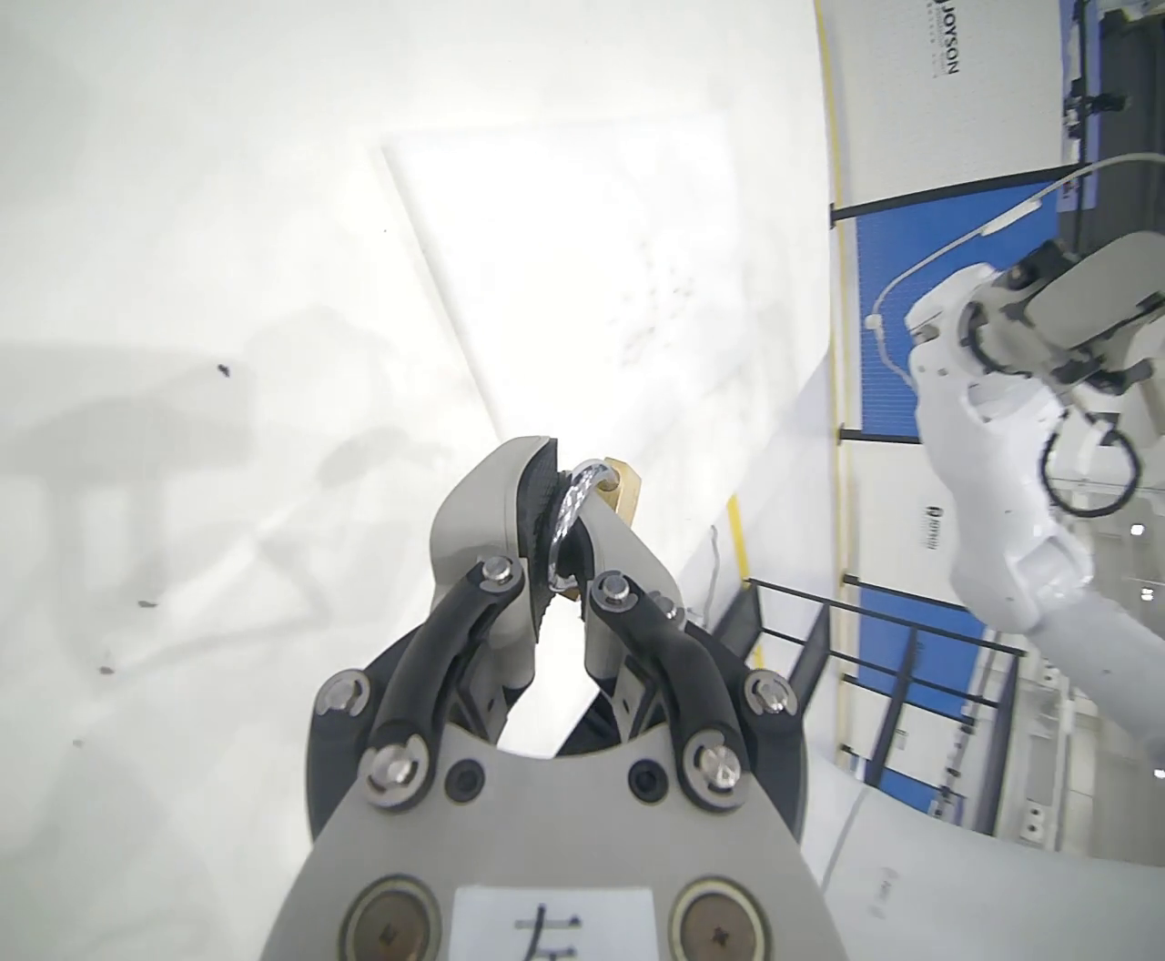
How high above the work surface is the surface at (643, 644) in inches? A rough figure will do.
6 inches.
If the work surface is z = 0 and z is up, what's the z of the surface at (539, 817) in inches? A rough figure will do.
6 inches.
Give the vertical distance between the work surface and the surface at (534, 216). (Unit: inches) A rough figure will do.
0 inches.
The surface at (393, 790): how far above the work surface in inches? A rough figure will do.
5 inches.
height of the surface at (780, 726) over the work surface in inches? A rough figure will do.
7 inches.
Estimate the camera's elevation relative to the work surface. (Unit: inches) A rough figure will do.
7 inches.
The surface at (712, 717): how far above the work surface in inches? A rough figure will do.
6 inches.
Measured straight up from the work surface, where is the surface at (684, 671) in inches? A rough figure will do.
6 inches.
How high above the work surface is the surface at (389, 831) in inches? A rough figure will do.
5 inches.
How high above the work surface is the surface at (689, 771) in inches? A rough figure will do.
6 inches.
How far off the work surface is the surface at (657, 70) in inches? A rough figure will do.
0 inches.
